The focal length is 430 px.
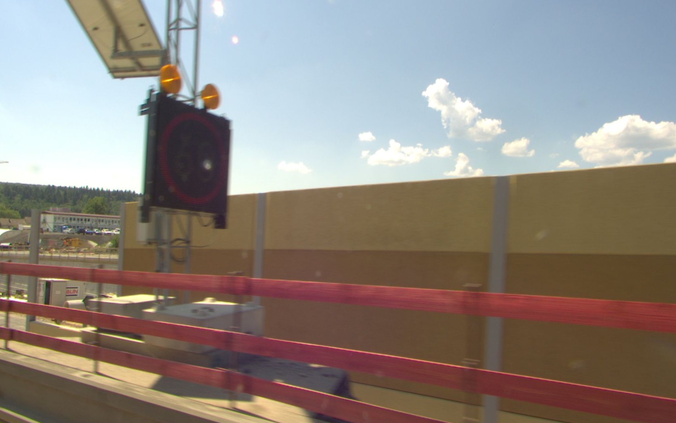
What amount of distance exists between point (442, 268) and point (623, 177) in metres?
2.94

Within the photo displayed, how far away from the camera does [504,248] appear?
7406 mm

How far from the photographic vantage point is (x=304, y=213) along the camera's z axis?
9262 millimetres

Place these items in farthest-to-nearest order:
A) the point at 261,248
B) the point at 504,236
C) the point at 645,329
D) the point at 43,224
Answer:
the point at 43,224, the point at 261,248, the point at 504,236, the point at 645,329

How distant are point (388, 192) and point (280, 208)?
2522 millimetres

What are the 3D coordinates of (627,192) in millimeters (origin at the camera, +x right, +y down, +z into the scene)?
(4201, -253, 6720)

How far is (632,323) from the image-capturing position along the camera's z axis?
6.53m

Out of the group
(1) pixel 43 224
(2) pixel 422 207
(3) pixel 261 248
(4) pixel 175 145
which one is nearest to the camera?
(4) pixel 175 145

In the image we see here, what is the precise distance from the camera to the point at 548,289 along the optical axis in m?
7.04

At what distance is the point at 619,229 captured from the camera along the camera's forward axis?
264 inches

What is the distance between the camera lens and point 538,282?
710cm

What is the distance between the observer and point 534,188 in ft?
23.9

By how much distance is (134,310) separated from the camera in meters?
5.74

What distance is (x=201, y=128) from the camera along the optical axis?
5.85m

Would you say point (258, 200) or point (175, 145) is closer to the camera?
point (175, 145)

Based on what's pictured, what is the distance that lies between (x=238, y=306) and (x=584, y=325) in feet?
16.9

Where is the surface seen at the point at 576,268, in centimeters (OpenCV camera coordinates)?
(362, 84, 690)

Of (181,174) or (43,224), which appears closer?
(181,174)

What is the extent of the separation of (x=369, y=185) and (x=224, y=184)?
3308 mm

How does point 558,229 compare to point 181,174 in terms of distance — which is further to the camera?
point 558,229

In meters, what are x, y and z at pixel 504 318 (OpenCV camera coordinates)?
(2.71, 1.68, 7.27)

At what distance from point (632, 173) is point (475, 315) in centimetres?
303

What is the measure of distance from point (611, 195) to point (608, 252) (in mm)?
809
